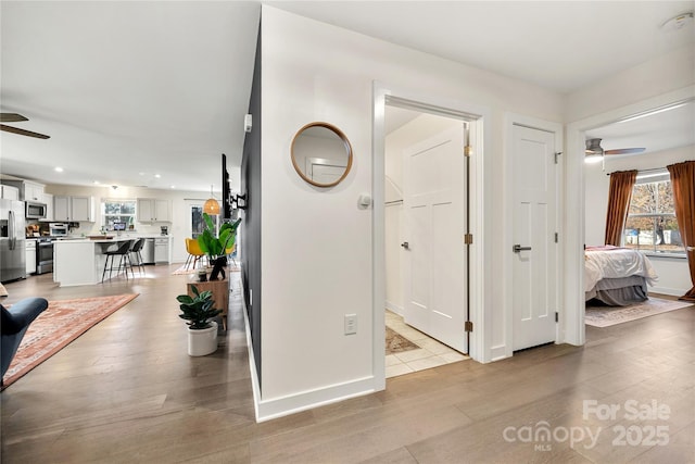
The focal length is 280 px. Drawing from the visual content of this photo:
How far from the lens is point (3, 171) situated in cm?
611

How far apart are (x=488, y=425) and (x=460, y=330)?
0.95 m

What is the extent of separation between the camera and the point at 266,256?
1.65m

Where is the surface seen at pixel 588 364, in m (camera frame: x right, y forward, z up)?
(1.99, 2.30, -1.09)

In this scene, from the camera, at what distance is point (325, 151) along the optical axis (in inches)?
70.4

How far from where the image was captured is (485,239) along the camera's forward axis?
233 cm

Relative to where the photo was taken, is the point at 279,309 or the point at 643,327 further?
the point at 643,327

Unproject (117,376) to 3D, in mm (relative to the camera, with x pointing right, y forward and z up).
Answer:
(-1763, 2143, -1108)

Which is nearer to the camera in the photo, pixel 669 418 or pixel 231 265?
pixel 669 418

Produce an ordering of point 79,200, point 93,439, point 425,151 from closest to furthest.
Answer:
point 93,439, point 425,151, point 79,200

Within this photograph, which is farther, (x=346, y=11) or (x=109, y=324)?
(x=109, y=324)

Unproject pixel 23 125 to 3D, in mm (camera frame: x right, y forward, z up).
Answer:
(-4193, 3611, 1377)

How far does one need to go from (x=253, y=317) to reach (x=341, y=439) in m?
1.06

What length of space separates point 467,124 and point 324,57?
4.48ft

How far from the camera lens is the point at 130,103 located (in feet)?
10.1

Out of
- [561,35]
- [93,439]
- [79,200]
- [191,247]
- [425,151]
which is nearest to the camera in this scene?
[93,439]

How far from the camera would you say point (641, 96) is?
230cm

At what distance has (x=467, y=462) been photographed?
4.40 feet

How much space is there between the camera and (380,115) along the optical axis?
1.94 metres

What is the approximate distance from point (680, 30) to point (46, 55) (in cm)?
468

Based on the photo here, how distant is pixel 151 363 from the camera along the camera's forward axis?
236 cm

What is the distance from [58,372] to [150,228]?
799 cm

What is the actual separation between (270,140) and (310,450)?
1.69 metres
